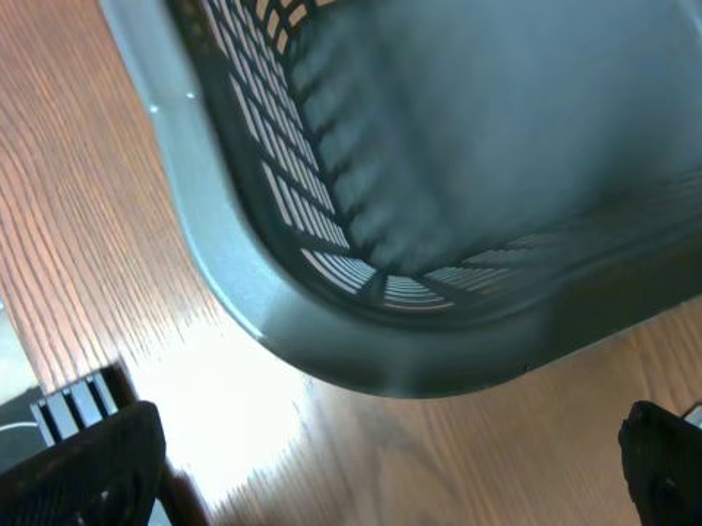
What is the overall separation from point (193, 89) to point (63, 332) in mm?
368

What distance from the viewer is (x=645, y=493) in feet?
0.272

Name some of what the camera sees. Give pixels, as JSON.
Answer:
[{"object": "dark grey mesh basket", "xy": [503, 190]}]

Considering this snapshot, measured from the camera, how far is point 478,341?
5.06 inches

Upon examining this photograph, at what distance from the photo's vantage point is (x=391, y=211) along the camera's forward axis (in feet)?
1.272

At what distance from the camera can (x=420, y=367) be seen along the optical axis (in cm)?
12.7

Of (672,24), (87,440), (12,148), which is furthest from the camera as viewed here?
(12,148)

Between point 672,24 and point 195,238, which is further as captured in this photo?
point 672,24

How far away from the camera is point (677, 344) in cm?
39.2

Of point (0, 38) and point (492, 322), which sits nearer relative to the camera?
point (492, 322)

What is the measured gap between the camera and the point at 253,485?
40.6cm

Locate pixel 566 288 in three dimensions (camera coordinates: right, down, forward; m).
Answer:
(0.062, 0.007, 0.131)

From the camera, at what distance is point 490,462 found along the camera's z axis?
0.394m

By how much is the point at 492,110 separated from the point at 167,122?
0.317 metres

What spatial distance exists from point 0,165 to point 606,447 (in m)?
0.584

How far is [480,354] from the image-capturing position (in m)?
0.128

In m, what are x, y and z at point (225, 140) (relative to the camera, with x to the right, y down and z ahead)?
(-0.036, -0.035, 0.140)

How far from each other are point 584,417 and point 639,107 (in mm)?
269
